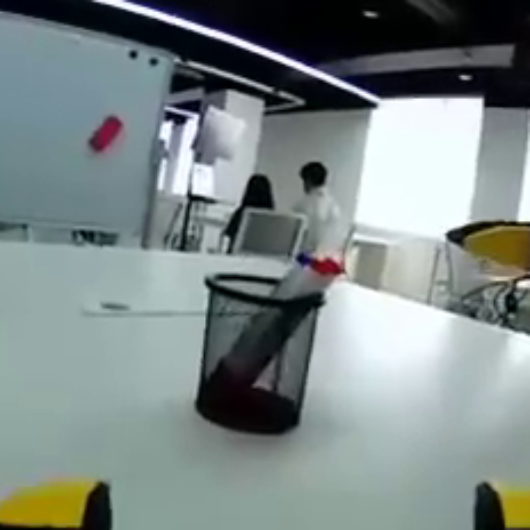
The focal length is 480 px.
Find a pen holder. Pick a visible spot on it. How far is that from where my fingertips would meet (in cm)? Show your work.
Where the fingertips would meet: at (270, 466), depth ≈ 12.4 cm
Pen holder: at (257, 334), depth ≈ 31.8 cm
Forward = object depth - fingertip depth = 31.8 - 12.4 = 19.4 cm
Right of the fingertips ≈ -1.2 cm
Down from the fingertips ≈ -1.5 cm
Distance = √(forward² + right² + down²) = √(19.4² + (-1.2)² + (-1.5)²) = 19.5 cm
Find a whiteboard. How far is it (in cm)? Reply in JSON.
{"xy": [28, 87], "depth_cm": 115.8}
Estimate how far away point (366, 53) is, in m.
4.77
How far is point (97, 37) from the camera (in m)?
1.25
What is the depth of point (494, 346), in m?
0.72
